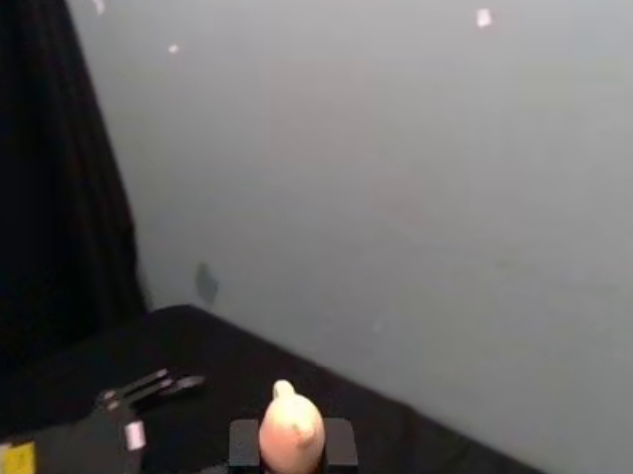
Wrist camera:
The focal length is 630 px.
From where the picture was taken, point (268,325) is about 0.795 metres away.
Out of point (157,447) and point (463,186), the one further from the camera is point (157,447).
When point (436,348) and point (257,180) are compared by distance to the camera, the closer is point (436,348).
